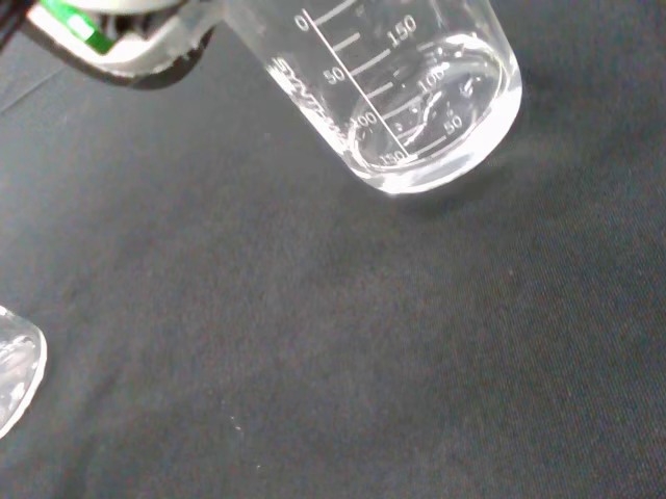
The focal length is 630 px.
How much distance separates the camera from the spot at column 385, row 176? Reply in plain English.

From the viewpoint of this photo, the spot at column 385, row 176 is 19.9 cm away.

Tell me the distance from the camera to the spot at column 46, row 416. Reply in plain English.

The spot at column 46, row 416 lies at roughly 25.1 cm from the camera.

Depth to the spot at column 554, row 226, please. Reply in plain English.

Seen from the camera, the spot at column 554, row 226 lies at a depth of 16.9 cm.

Please tell me the depth of the spot at column 360, row 64 as seen from the camera. Reply in plain English.

The distance from the camera to the spot at column 360, row 64 comes out to 16.5 cm.

Which has more distance from the camera: the spot at column 597, row 85 or the spot at column 213, row 90? Reply in plain English.

Of the two, the spot at column 213, row 90 and the spot at column 597, row 85, the farther is the spot at column 213, row 90.

